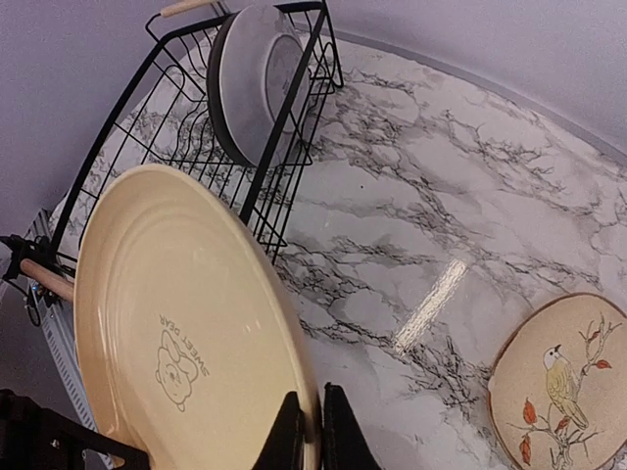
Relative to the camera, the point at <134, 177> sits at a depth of 137 millimeters.
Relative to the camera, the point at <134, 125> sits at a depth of 680 millimeters.
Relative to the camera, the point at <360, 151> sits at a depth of 453 millimeters.
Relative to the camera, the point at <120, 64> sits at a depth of 681 millimeters.
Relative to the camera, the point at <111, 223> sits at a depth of 161 millimeters.
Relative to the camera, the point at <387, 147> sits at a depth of 442 millimeters.
